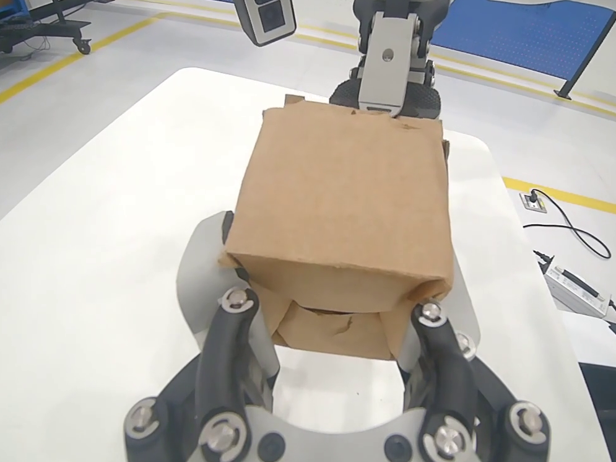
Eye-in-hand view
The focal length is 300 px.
The cardboard located at column 341, row 228 measures 7.2 cm across.
The true length of the cardboard located at column 341, row 228, not its pixel size, is 10.5 cm.
The depth of the cardboard located at column 341, row 228 is 9.7 cm.
